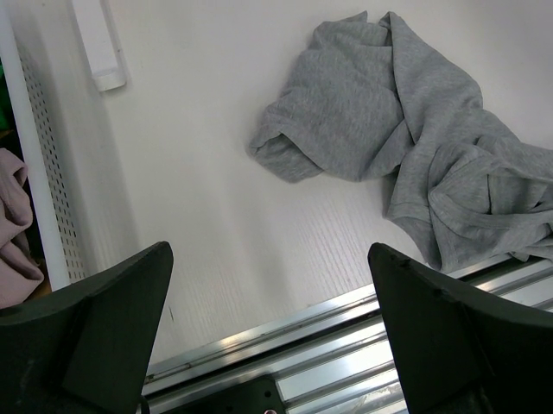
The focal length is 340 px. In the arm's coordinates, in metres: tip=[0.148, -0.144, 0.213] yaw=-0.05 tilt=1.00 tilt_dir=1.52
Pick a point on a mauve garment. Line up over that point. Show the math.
Mauve garment: pixel (22, 276)
Where the gripper would land: (273, 255)
Error right in the image ≈ -0.201 m
Error up in the image ≈ -0.020 m
Image right, in the arm's axes = (cos(yaw), sin(yaw)) = (cos(-0.05), sin(-0.05)) = (0.999, -0.050)
Image up, in the arm's axes = (-sin(yaw), cos(yaw)) = (0.050, 0.999)
Move = error right × image right + error up × image up = -0.201 × (0.999, -0.050) + (-0.020) × (0.050, 0.999) = (-0.202, -0.010) m
Target = tip + move = (0.148, -0.144) + (-0.202, -0.010) = (-0.054, -0.154) m
Length of the move = √((-0.202)² + (-0.010)²) = 0.202 m
Lined up to begin with (within 0.02 m)? 0.202 ≥ 0.02, so no
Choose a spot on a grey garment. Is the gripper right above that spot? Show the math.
Grey garment: pixel (373, 103)
Where the gripper would land: (273, 255)
Error right in the image ≈ 0.103 m
Error up in the image ≈ 0.158 m
Image right, in the arm's axes = (cos(yaw), sin(yaw)) = (cos(-0.05), sin(-0.05)) = (0.999, -0.050)
Image up, in the arm's axes = (-sin(yaw), cos(yaw)) = (0.050, 0.999)
Move = error right × image right + error up × image up = 0.103 × (0.999, -0.050) + 0.158 × (0.050, 0.999) = (0.111, 0.153) m
Target = tip + move = (0.148, -0.144) + (0.111, 0.153) = (0.259, 0.009) m
Length of the move = √(0.111² + 0.153²) = 0.189 m
Lined up (within 0.02 m)? 0.189 ≥ 0.02, so no
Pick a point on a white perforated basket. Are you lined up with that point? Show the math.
White perforated basket: pixel (54, 217)
Where the gripper would land: (273, 255)
Error right in the image ≈ -0.168 m
Error up in the image ≈ 0.026 m
Image right, in the arm's axes = (cos(yaw), sin(yaw)) = (cos(-0.05), sin(-0.05)) = (0.999, -0.050)
Image up, in the arm's axes = (-sin(yaw), cos(yaw)) = (0.050, 0.999)
Move = error right × image right + error up × image up = -0.168 × (0.999, -0.050) + 0.026 × (0.050, 0.999) = (-0.167, 0.034) m
Target = tip + move = (0.148, -0.144) + (-0.167, 0.034) = (-0.019, -0.110) m
Length of the move = √((-0.167)² + 0.034²) = 0.170 m
Lined up (within 0.02 m)? 0.170 ≥ 0.02, so no
